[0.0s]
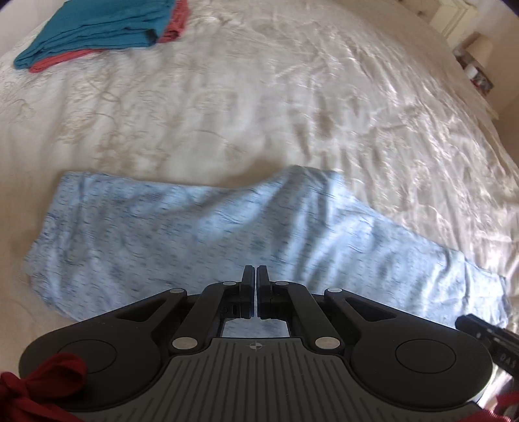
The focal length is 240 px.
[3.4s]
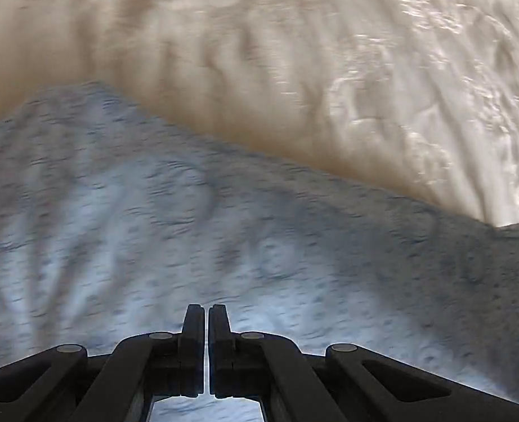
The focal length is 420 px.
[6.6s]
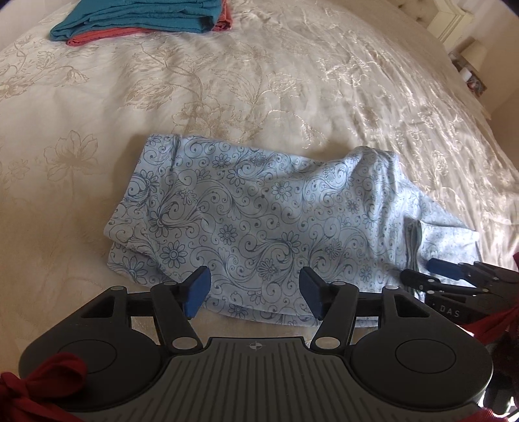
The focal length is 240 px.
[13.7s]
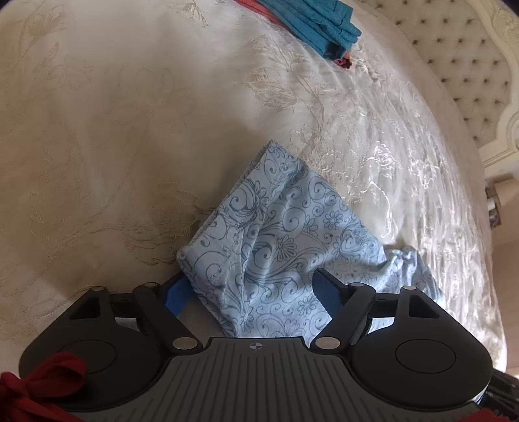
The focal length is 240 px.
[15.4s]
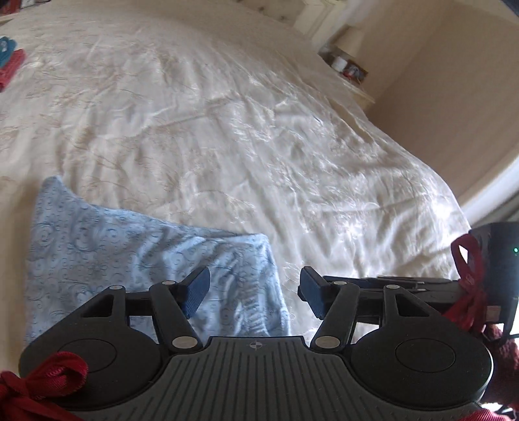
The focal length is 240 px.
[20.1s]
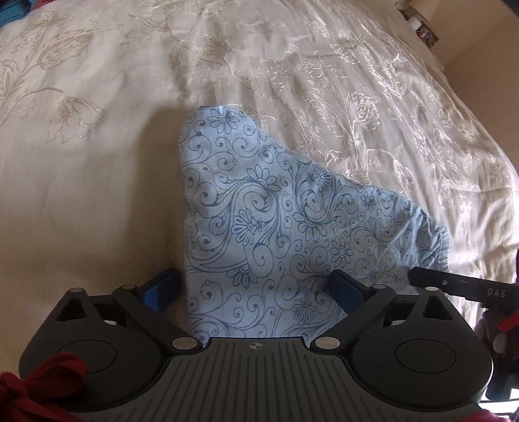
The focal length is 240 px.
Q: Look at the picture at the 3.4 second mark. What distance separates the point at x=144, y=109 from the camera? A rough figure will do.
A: 10 in.
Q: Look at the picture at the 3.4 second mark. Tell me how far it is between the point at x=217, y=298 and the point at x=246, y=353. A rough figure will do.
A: 4 in.
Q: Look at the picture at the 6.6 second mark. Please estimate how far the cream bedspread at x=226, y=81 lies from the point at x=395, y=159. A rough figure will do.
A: 9 in.
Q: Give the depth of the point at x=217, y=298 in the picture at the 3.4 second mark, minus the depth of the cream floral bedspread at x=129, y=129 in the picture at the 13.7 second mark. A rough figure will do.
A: 3 in.
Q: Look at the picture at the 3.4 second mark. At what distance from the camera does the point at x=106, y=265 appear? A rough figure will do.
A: 8 in.
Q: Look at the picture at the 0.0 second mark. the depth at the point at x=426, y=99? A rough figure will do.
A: 18 in.
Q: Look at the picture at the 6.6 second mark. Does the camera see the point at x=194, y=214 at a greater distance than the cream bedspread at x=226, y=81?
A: No.
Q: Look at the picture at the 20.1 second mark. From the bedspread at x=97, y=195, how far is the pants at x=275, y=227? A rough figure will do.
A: 4 in.
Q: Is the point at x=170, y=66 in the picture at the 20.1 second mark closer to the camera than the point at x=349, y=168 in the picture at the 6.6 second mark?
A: Yes.
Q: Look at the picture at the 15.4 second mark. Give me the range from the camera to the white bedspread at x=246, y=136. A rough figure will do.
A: 17 in.
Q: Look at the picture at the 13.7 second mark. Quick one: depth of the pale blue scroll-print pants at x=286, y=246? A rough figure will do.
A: 6 in.
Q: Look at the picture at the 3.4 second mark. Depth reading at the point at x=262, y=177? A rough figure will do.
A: 9 in.
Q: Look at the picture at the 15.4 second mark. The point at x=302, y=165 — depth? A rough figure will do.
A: 18 in.
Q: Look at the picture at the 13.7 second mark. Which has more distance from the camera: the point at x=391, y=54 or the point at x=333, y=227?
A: The point at x=391, y=54.
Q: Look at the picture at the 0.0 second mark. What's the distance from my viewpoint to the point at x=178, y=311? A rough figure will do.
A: 3 in.
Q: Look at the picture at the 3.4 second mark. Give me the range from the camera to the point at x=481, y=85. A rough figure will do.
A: 14 in.
